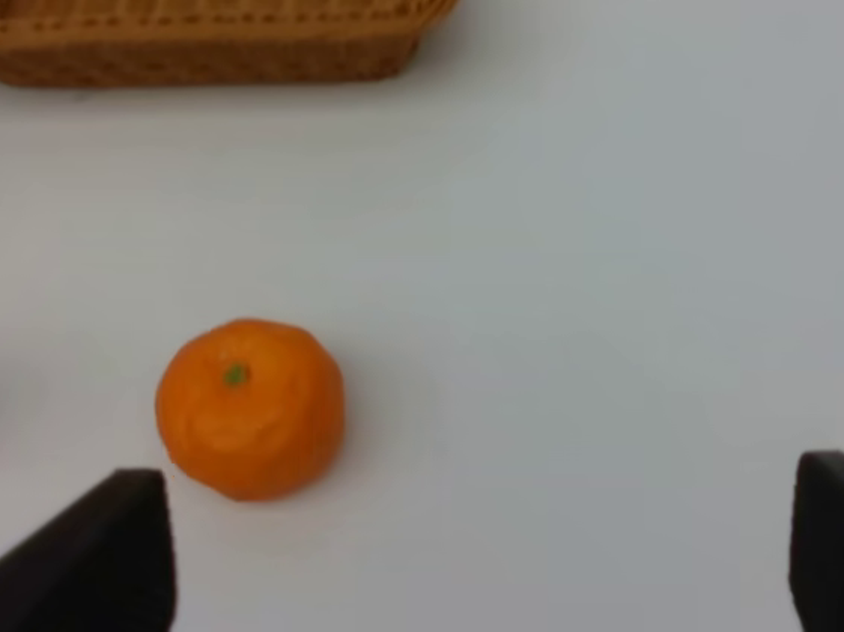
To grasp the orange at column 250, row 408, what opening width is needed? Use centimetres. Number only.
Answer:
7
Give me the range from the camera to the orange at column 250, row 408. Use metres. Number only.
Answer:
0.34
